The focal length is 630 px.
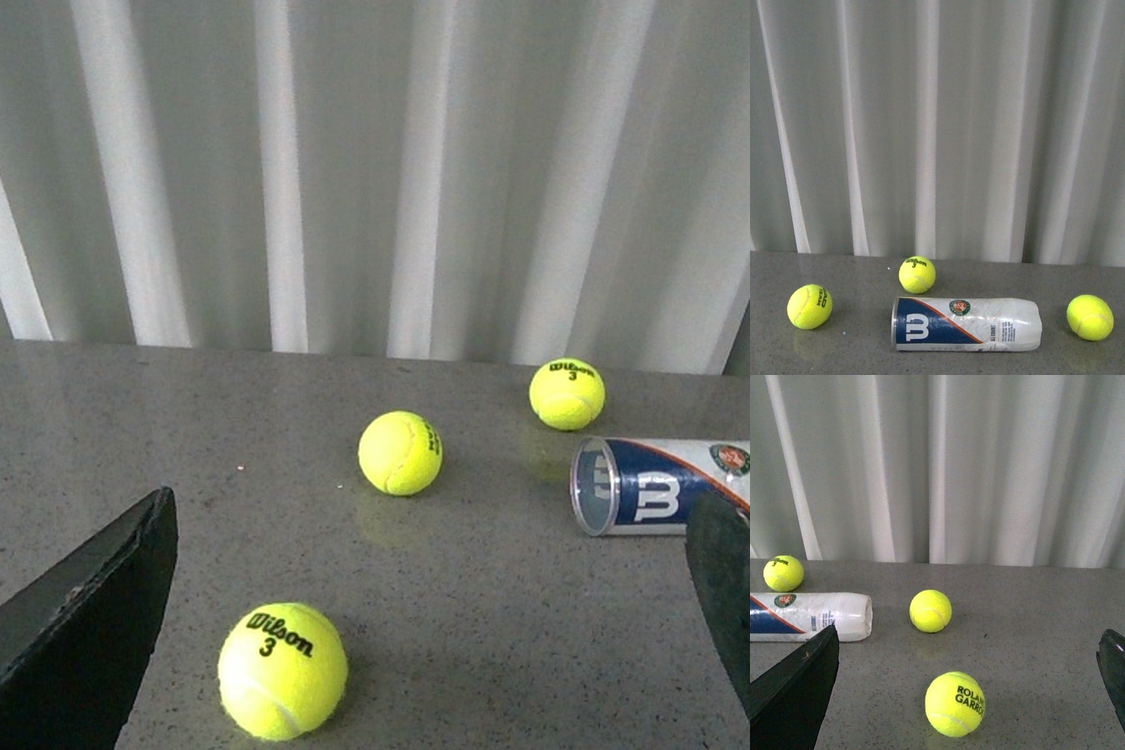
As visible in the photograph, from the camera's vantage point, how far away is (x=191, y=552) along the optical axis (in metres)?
0.438

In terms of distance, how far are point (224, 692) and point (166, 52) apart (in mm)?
519

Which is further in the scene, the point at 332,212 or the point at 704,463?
the point at 332,212

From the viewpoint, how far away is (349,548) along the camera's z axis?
1.479ft

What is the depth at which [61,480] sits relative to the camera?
19.49 inches

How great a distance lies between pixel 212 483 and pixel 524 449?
277 mm

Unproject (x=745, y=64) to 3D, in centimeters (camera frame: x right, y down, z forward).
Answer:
(33.1, -27.6, 55.7)

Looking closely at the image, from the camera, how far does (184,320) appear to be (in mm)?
686

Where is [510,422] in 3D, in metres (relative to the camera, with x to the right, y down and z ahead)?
(0.132, 0.047, 0.609)

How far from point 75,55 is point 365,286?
0.347 meters

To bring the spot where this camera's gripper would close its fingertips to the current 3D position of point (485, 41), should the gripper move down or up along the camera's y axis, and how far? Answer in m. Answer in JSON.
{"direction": "up", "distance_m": 0.311}

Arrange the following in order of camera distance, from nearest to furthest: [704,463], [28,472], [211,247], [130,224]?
1. [704,463]
2. [28,472]
3. [130,224]
4. [211,247]

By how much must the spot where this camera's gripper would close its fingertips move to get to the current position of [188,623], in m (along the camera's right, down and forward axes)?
(-0.126, 0.133, 0.287)

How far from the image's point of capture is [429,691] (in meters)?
0.358

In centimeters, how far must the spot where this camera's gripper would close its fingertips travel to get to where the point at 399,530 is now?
38.1

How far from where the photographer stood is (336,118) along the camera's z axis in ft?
1.924

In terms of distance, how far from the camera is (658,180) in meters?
0.622

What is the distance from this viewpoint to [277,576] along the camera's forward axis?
0.424m

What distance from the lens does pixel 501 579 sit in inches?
17.16

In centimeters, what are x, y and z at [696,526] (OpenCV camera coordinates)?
(5.1, 2.4, 9.8)

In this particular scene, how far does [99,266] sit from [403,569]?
19.07 inches

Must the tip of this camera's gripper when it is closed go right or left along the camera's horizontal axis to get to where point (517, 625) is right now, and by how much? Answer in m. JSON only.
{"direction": "right", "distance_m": 0.085}

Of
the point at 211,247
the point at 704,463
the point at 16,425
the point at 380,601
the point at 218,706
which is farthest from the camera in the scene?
the point at 211,247

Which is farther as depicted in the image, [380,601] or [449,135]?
[449,135]

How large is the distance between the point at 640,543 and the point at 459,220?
1.115ft

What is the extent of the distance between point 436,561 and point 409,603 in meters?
0.044

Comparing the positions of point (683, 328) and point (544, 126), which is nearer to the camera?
point (544, 126)
